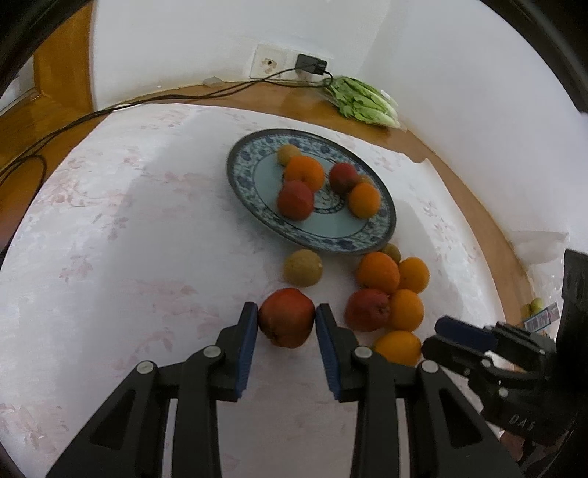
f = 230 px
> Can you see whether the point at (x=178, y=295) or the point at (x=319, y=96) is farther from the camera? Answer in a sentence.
Of the two, the point at (x=178, y=295) and the point at (x=319, y=96), the farther is the point at (x=319, y=96).
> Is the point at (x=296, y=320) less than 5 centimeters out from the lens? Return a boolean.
false
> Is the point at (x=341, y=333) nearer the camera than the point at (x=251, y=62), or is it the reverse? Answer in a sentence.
For the point at (x=341, y=333) versus the point at (x=251, y=62), closer to the camera is the point at (x=341, y=333).
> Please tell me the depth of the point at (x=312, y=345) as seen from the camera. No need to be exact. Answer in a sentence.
The point at (x=312, y=345) is at a depth of 14 centimeters.
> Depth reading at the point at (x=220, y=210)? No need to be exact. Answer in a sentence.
Measured from the camera, the point at (x=220, y=210) is 18 centimeters away.
